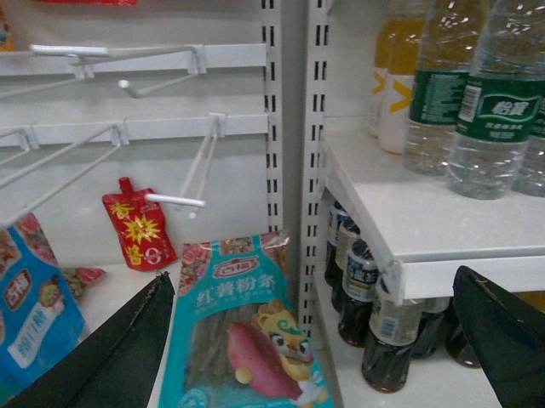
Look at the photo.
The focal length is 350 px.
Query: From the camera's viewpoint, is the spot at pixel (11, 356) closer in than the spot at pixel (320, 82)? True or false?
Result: True.
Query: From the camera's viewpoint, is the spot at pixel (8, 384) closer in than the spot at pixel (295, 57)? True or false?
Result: True.
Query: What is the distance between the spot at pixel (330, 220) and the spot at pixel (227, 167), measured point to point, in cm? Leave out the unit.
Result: 20.2
